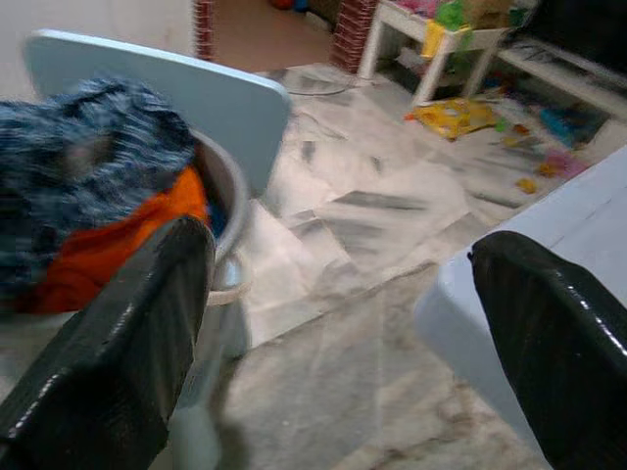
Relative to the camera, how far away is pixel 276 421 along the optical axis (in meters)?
0.891

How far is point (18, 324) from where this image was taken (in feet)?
1.014

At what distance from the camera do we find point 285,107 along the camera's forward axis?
568 millimetres

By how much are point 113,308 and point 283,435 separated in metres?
0.925

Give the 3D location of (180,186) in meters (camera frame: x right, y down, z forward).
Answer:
(-0.157, -0.055, 0.474)

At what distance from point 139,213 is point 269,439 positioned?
2.212ft

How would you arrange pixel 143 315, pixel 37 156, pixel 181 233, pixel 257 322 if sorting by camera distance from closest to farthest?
pixel 143 315, pixel 181 233, pixel 37 156, pixel 257 322

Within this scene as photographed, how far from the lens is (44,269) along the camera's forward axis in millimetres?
331

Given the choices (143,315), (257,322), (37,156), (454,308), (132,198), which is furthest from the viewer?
(257,322)

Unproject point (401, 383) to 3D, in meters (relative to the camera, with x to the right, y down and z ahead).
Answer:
(0.231, 0.386, 0.998)

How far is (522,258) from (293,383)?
0.952m

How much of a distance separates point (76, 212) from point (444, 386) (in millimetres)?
960

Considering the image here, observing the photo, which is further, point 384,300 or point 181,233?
point 384,300

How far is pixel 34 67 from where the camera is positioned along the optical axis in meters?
0.575

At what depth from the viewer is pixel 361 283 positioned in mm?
1203

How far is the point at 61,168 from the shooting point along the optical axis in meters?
0.343

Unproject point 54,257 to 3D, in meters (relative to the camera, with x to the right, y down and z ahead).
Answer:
(-0.219, 0.021, 0.336)

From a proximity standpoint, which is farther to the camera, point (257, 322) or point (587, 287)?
point (257, 322)

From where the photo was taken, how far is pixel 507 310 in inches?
3.32

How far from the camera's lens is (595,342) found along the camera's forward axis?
62 mm

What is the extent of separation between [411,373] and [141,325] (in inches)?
41.92

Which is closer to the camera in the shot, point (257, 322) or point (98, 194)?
point (98, 194)

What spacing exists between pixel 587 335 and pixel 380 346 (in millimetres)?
1053
